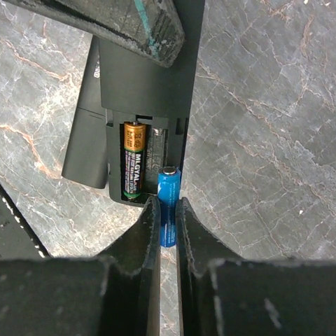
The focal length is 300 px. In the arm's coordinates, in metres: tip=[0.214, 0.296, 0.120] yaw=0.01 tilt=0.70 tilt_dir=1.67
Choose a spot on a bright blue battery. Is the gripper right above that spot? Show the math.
Bright blue battery: at (168, 192)
Spot straight below the gripper: (181, 163)
Error right in the image ~ 0.001 m
Error up in the image ~ 0.009 m (as if seen from straight overhead; perspective puts the point's pixel below the landing spot)
Image right, in the arm's axes = (cos(yaw), sin(yaw)) = (cos(0.01), sin(0.01)) = (1.000, 0.010)
Image up, in the arm's axes = (-sin(yaw), cos(yaw)) = (-0.010, 1.000)
Move = error right * image right + error up * image up = 0.001 * (1.000, 0.010) + 0.009 * (-0.010, 1.000) = (0.001, 0.009) m
Goal = tip + move = (0.214, 0.296) + (0.001, 0.009) = (0.215, 0.305) m
Distance to move = sqrt(0.001**2 + 0.009**2) = 0.009 m
Lined up (within 0.02 m)? 0.009 < 0.02, so yes
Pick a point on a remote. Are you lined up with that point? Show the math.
Remote: at (147, 84)
Spot straight below the gripper: (181, 163)
Error right in the image ~ -0.006 m
Error up in the image ~ 0.054 m
Image right, in the arm's axes = (cos(yaw), sin(yaw)) = (cos(0.01), sin(0.01)) = (1.000, 0.010)
Image up, in the arm's axes = (-sin(yaw), cos(yaw)) = (-0.010, 1.000)
Move = error right * image right + error up * image up = -0.006 * (1.000, 0.010) + 0.054 * (-0.010, 1.000) = (-0.007, 0.054) m
Goal = tip + move = (0.214, 0.296) + (-0.007, 0.054) = (0.207, 0.350) m
Distance to move = sqrt((-0.007)**2 + 0.054**2) = 0.054 m
Lined up (within 0.02 m)? 0.054 >= 0.02, so no
